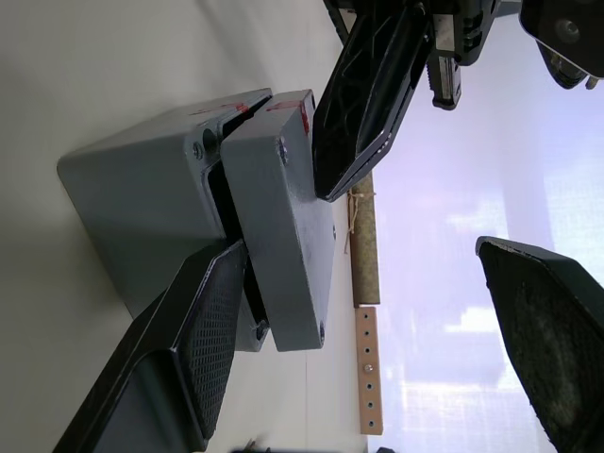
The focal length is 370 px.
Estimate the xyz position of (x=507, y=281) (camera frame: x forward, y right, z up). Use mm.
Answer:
(86, 48, -13)

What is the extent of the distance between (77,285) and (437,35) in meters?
0.140

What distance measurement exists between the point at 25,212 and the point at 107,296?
32 millimetres

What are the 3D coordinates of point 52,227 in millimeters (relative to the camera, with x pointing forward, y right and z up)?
(91, -61, -1)

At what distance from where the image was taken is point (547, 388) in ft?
0.232

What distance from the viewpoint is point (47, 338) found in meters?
0.088

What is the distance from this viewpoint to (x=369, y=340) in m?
0.602

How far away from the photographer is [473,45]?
0.132 meters

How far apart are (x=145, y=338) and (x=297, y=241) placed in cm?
4.6

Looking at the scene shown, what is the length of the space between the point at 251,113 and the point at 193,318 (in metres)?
0.085

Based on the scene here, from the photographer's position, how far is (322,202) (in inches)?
5.44

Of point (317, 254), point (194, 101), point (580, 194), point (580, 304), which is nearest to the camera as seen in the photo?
point (580, 304)

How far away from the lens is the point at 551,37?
4.51 inches

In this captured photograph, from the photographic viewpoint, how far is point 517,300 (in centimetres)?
8.1

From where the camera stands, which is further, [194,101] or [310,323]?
[194,101]

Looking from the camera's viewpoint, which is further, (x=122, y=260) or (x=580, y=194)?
(x=580, y=194)

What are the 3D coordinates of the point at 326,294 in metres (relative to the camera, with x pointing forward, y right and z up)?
(0.126, 0.008, -0.024)

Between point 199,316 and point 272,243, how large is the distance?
0.113 feet

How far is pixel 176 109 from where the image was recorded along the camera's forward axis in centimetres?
14.1

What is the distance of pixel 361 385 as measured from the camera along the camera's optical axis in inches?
23.01

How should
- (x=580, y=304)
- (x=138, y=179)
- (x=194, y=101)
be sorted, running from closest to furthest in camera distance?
(x=580, y=304) < (x=138, y=179) < (x=194, y=101)

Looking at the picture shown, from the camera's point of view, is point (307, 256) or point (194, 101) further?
point (194, 101)
